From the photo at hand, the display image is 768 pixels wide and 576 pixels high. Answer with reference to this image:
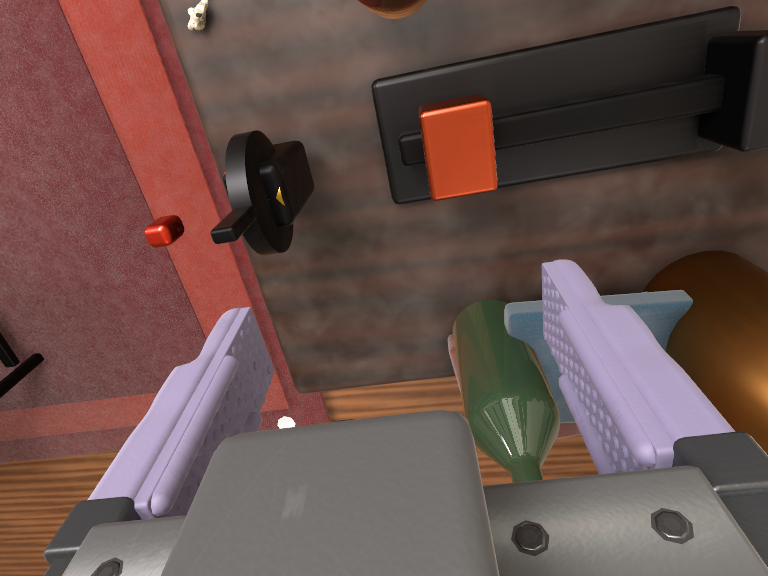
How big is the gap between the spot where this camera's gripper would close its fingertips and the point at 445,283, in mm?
416

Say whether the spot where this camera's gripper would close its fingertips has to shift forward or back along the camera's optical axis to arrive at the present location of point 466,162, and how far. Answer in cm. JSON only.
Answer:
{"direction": "forward", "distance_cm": 24.2}

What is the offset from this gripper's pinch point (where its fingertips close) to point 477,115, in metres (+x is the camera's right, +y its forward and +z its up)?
(0.072, 0.224, 0.152)

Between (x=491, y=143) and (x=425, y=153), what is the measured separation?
0.056 meters

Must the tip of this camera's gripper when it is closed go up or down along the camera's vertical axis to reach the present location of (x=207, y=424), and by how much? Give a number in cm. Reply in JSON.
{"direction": "down", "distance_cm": 2.2}

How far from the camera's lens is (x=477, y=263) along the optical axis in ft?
1.814

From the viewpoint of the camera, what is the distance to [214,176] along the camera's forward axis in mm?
1342

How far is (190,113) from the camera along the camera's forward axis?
1.264 meters

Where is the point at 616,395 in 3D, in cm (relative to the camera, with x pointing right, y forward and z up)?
(4.7, 9.4, -2.2)

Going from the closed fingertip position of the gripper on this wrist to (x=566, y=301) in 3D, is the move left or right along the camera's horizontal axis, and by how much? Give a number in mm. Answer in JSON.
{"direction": "right", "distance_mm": 44}

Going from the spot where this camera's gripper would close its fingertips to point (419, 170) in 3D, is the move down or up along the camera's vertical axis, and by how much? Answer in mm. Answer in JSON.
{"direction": "up", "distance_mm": 135}

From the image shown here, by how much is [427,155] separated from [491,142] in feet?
0.178

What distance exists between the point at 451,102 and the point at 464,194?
79 millimetres

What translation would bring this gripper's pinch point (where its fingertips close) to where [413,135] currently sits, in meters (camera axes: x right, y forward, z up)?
(0.023, 0.281, 0.155)

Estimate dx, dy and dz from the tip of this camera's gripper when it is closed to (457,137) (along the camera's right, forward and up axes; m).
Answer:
(0.057, 0.233, 0.137)

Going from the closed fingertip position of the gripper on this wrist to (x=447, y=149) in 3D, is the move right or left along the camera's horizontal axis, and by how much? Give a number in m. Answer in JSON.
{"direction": "right", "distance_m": 0.049}

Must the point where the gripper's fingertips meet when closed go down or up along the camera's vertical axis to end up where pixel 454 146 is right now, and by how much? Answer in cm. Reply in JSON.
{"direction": "up", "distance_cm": 13.1}

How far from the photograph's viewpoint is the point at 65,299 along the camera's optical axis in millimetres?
1551

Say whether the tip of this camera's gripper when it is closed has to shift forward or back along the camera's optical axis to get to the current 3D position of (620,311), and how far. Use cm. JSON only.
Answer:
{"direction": "back", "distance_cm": 4.2}

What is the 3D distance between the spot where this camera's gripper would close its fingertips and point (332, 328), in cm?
45.7
